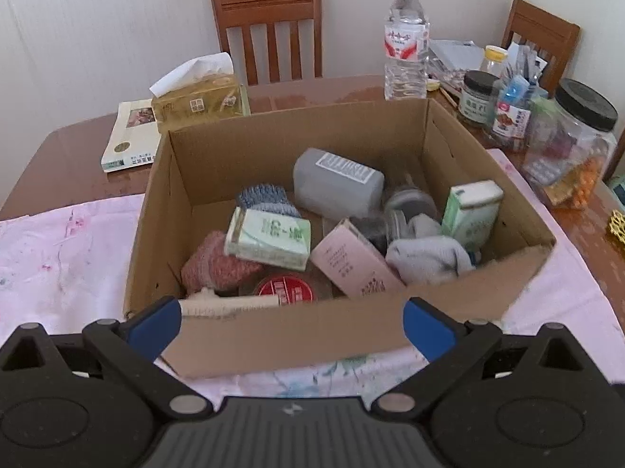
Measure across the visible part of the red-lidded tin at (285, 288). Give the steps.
Physical size ≈ 4.5 cm
Edge pixels: (254, 291), (311, 286)
Size in pixels = sqrt((311 - 254)^2 + (291 - 286)^2) = 57 px
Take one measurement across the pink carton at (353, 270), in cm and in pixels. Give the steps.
Physical size ≈ 4.2 cm
Edge pixels: (337, 286), (376, 249)
Size in pixels = sqrt((376 - 337)^2 + (286 - 249)^2) = 54 px
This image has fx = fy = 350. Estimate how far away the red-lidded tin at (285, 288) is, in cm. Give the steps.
Depth = focal length * physical size / size in pixels = 350 * 4.5 / 57 = 27.6 cm
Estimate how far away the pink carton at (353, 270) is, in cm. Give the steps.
Depth = focal length * physical size / size in pixels = 350 * 4.2 / 54 = 27.2 cm
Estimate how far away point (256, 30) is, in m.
1.160
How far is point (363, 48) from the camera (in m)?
1.281
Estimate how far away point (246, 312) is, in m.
0.184
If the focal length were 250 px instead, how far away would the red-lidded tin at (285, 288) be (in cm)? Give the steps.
Depth = focal length * physical size / size in pixels = 250 * 4.5 / 57 = 19.7 cm
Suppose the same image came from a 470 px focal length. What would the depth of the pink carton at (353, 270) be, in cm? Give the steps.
Depth = focal length * physical size / size in pixels = 470 * 4.2 / 54 = 36.6 cm
